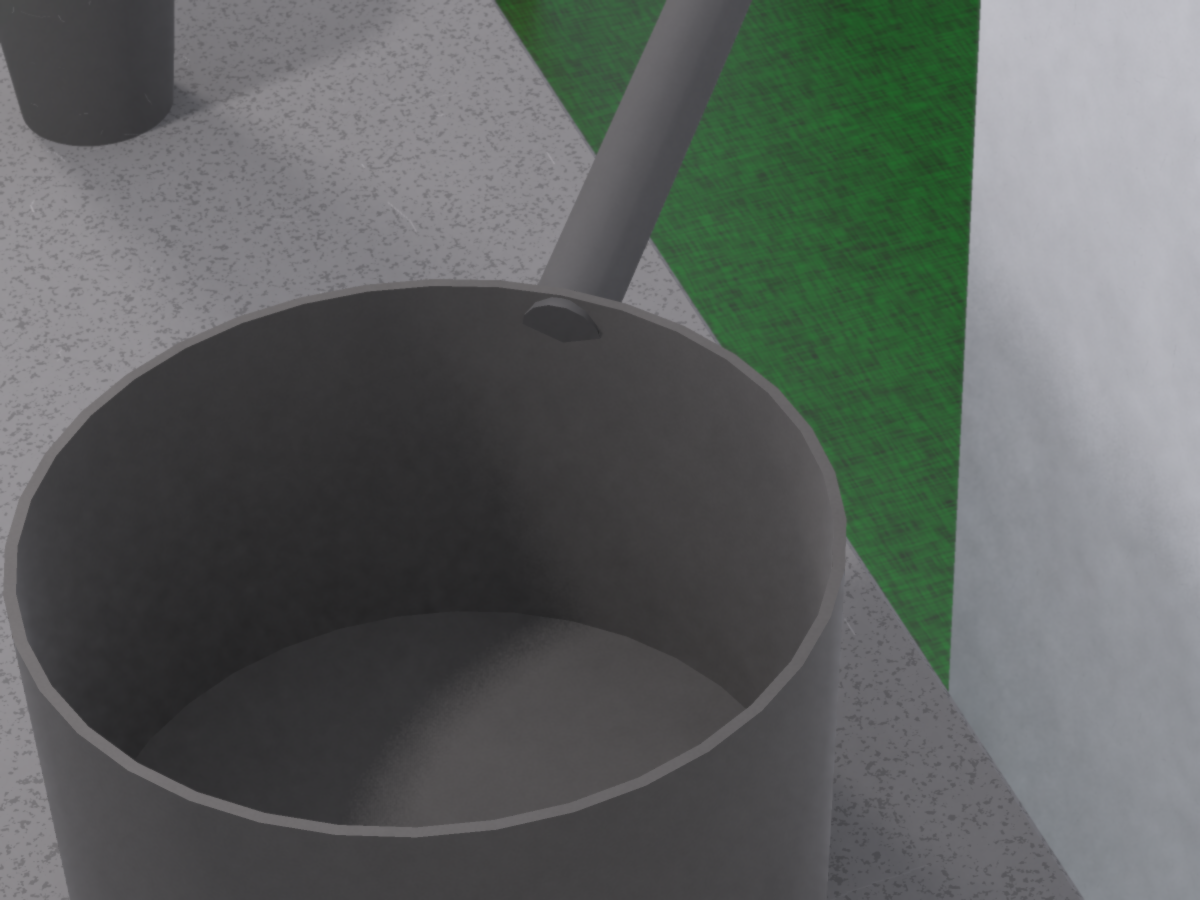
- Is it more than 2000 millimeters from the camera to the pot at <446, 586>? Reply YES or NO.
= NO
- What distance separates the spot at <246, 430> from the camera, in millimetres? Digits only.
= 931
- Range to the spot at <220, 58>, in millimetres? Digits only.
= 1214
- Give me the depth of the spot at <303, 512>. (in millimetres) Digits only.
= 956
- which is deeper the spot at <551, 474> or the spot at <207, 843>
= spot at <551, 474>
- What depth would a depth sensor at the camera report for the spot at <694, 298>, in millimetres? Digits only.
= 2445
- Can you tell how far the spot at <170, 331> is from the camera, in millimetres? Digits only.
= 1098
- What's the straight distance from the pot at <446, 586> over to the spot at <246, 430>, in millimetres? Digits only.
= 84
